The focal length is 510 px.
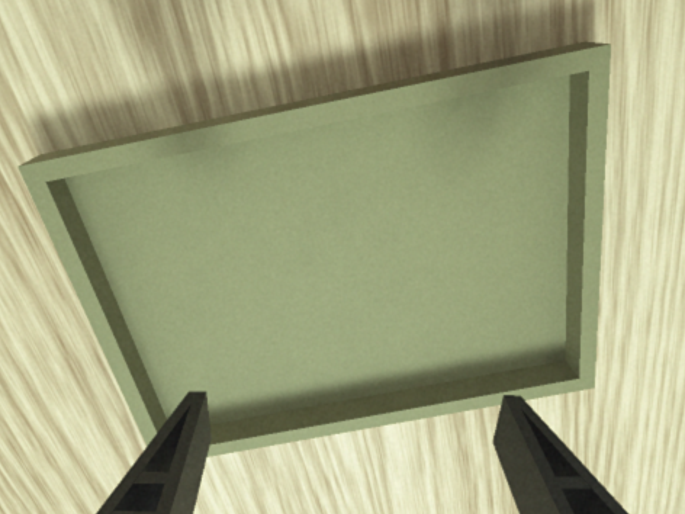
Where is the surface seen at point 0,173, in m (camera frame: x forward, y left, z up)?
(0.165, 0.113, 0.028)

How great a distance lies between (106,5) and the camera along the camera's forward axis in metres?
0.147

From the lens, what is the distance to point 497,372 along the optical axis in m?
0.213

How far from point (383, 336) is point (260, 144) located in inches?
3.44

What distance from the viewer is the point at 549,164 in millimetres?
176

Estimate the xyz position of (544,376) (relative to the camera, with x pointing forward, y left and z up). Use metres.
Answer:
(0.206, -0.080, -0.047)

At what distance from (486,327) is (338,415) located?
68 mm

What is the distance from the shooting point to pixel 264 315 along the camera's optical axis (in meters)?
0.192

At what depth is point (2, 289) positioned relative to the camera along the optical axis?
0.183 meters

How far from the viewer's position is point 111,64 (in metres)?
0.154

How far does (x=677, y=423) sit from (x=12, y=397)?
0.941 ft

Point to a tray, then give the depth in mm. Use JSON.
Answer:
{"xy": [347, 250], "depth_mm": 184}

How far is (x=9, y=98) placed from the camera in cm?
15.5

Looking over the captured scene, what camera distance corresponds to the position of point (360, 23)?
0.155 metres
